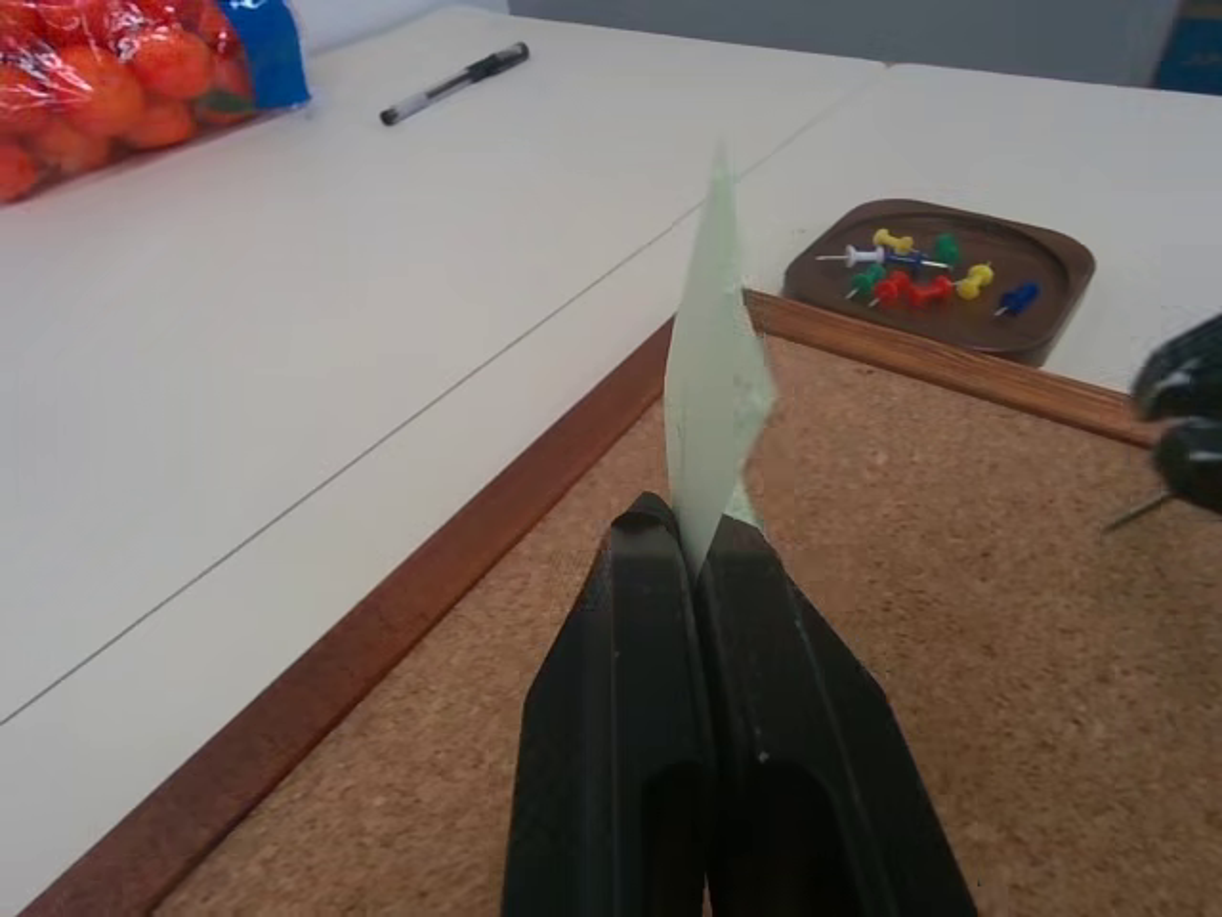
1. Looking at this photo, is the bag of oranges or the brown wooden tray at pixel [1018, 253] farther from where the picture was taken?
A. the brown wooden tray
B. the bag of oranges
B
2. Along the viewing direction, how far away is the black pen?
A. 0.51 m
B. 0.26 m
A
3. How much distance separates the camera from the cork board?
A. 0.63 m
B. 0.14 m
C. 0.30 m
B
